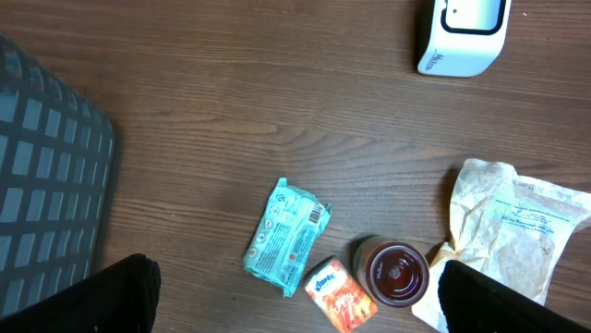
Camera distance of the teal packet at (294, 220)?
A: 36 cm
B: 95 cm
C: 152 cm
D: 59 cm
A: 36 cm
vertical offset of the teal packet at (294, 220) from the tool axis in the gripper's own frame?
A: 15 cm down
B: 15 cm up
A: 15 cm down
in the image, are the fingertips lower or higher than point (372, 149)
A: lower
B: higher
A: lower
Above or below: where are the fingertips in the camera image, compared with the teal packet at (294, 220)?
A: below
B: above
A: below
